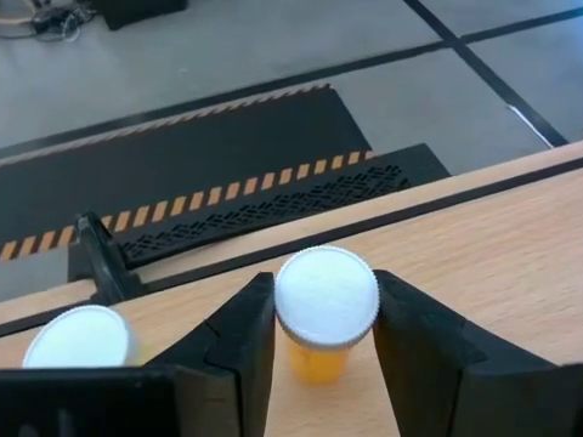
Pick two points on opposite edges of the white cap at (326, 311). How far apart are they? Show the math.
Real size ≈ 2.6 cm
Edge pixels: (326, 247), (326, 347)
Size in the image = 347 − 247 = 100 px
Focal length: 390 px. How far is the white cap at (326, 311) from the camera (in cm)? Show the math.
Distance = focal length × real size / size in the image = 390 × 2.6 / 100 = 10.1 cm
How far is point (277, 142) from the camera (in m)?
1.569
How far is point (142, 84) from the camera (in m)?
1.885
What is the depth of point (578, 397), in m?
0.037
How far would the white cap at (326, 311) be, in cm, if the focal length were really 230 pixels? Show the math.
Distance = focal length × real size / size in the image = 230 × 2.6 / 100 = 6.0 cm
